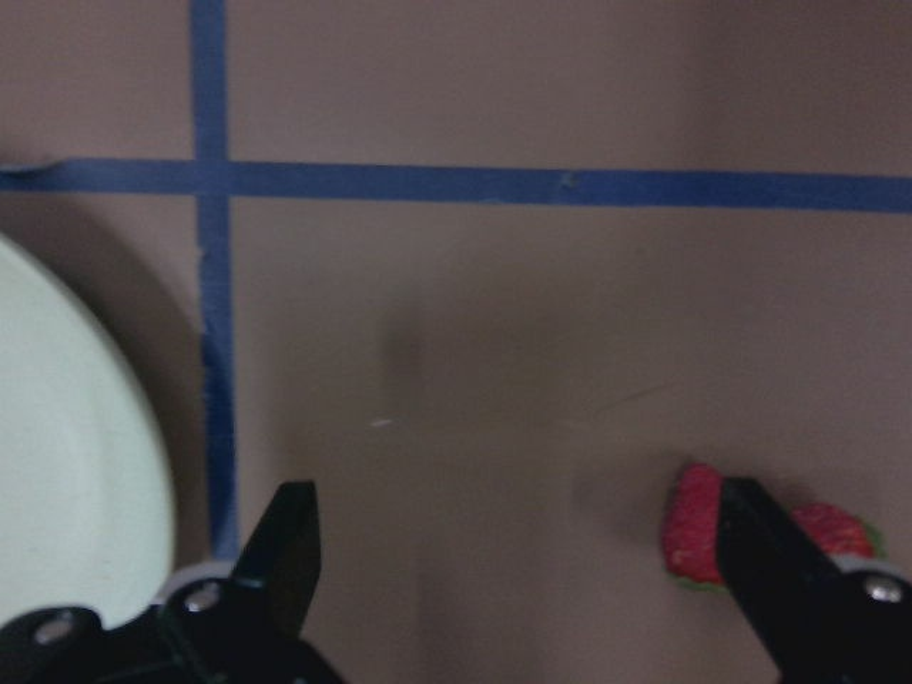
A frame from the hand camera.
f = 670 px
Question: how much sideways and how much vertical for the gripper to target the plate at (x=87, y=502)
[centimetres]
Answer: Translate 13.0 centimetres left and 2.1 centimetres down.

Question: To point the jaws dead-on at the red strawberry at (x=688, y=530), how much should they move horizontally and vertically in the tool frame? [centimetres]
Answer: Move 5.1 centimetres right and 2.2 centimetres down.

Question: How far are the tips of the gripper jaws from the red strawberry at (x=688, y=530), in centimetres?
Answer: 6.2 centimetres away.

